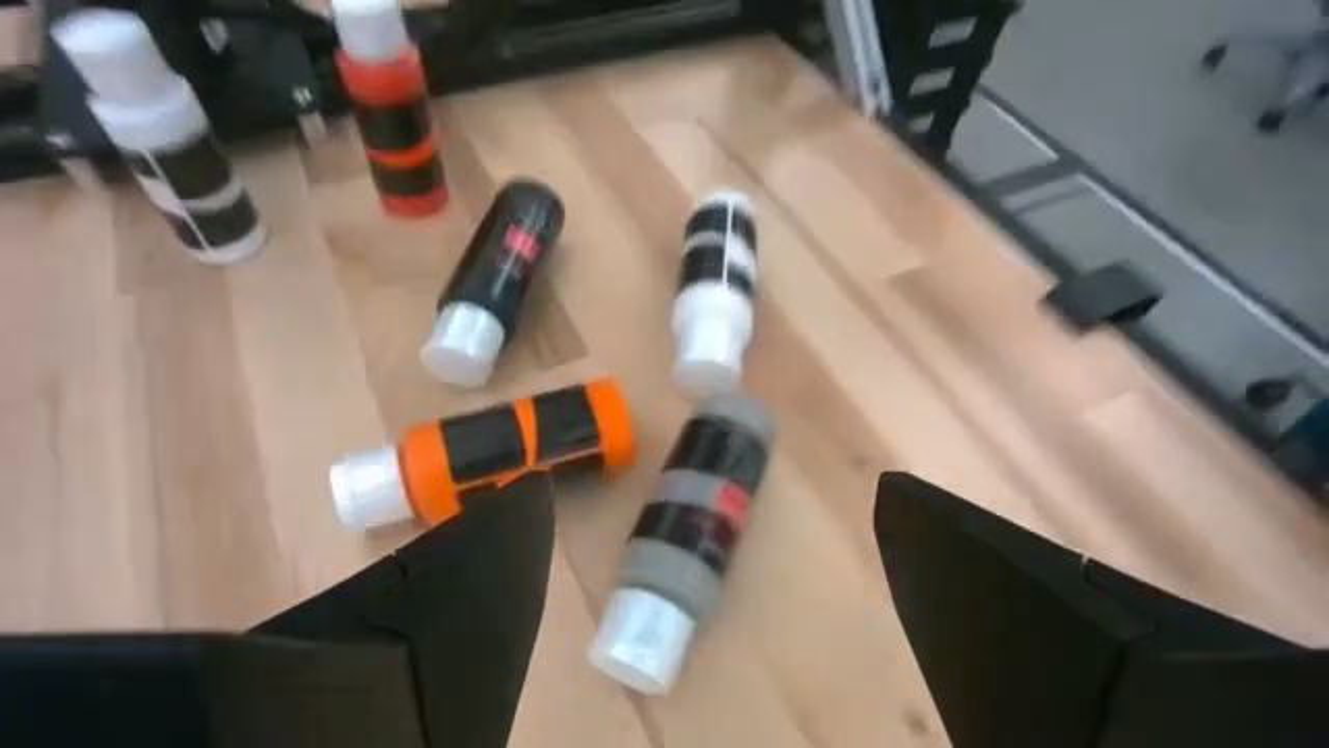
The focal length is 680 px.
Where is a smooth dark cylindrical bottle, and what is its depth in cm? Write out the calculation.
Position in the image: (520, 229)
Edge pixels: (457, 264), (522, 297)
Span in pixels = √((522 - 457)² + (297 - 264)²) = 73 px
True span ≈ 3.0 cm
Distance from the camera = focal length × true span / span in pixels = 680 × 3.0 / 73 = 27.9 cm
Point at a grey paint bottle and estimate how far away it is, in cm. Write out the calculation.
Position in the image: (694, 516)
Edge pixels: (632, 686), (738, 393)
Span in pixels = √((738 - 632)² + (686 - 393)²) = 312 px
True span ≈ 10.2 cm
Distance from the camera = focal length × true span / span in pixels = 680 × 10.2 / 312 = 22.2 cm
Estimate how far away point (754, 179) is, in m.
0.37
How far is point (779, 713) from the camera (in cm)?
20.9
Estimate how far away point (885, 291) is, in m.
0.32
